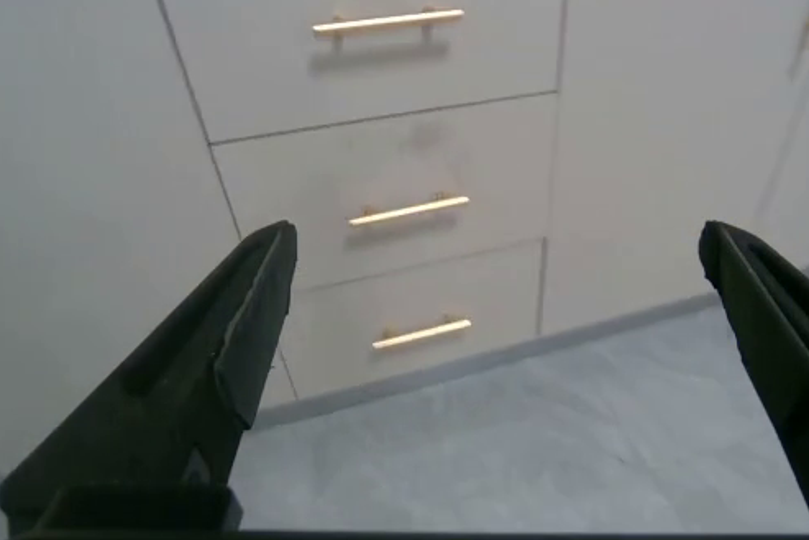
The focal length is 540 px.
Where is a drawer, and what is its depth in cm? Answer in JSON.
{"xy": [279, 79], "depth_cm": 57.7}
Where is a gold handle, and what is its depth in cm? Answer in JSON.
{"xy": [455, 324], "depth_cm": 90.0}
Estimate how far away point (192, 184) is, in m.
0.612
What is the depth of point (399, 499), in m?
0.765
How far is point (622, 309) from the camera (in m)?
1.068
